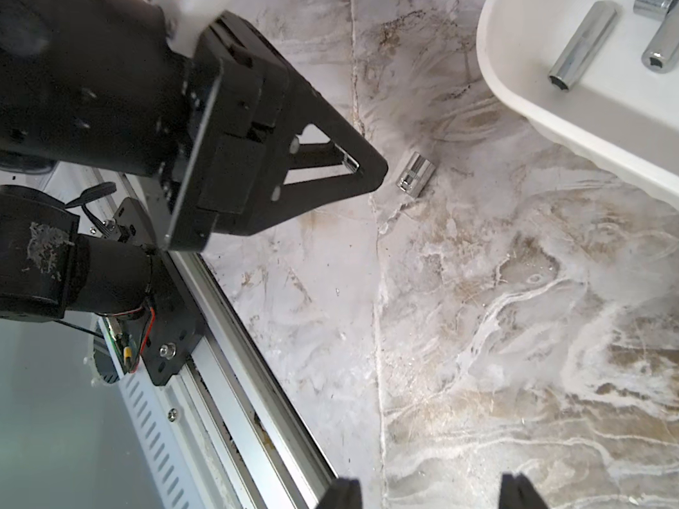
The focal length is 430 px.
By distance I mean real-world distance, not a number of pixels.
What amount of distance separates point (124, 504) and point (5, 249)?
0.734 feet

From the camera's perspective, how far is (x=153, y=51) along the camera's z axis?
5.77 inches

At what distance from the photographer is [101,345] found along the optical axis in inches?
20.19

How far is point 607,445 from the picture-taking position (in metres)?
0.198

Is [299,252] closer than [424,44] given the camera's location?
No

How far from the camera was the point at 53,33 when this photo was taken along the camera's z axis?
0.439 ft

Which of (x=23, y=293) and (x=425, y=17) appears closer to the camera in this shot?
(x=425, y=17)

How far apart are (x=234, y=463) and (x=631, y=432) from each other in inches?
11.37

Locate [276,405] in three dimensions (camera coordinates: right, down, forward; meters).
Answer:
(-0.044, 0.107, 0.348)

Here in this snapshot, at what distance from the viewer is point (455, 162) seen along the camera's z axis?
0.943 ft

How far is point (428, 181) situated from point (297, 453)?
20.4cm

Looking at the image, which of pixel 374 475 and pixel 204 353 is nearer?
pixel 374 475

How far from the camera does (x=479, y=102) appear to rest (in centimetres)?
28.4

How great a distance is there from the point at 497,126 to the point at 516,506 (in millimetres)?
242

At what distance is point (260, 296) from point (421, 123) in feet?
0.613

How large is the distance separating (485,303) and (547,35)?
0.524 ft

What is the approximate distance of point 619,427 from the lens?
0.642 ft

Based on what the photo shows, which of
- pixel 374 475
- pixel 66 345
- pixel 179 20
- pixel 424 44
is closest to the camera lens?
pixel 179 20

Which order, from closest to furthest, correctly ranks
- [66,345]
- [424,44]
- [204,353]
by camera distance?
[424,44] < [204,353] < [66,345]

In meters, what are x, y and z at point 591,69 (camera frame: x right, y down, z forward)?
(0.152, -0.105, 0.235)

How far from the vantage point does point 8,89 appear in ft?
0.455

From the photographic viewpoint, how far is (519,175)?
0.256m

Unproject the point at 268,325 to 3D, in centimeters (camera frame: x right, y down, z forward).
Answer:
(-5.3, 5.3, 37.0)
